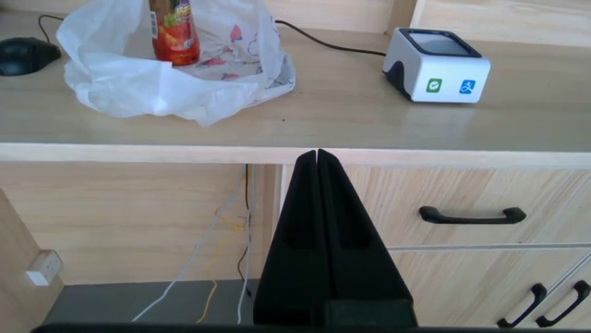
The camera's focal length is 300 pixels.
Is pixel (x=127, y=16) nearer the camera than pixel (x=501, y=159), or is it the reverse?
Pixel (x=501, y=159)
Using depth, how far is pixel (x=372, y=48) from pixel (x=501, y=159)? I need it in mm.
~336mm
What distance is pixel (x=372, y=48) from the camera at? I need it in mm.
~548mm
Now determine: pixel (x=246, y=141) or pixel (x=72, y=96), which is farther from the camera?
Pixel (x=72, y=96)
Give me the direct distance from pixel (x=107, y=112) to pixel (x=72, y=96). I need it in mm.
~73mm
Please tell me the depth of pixel (x=107, y=112) as seen from the camera. I need it in mm.
~291mm
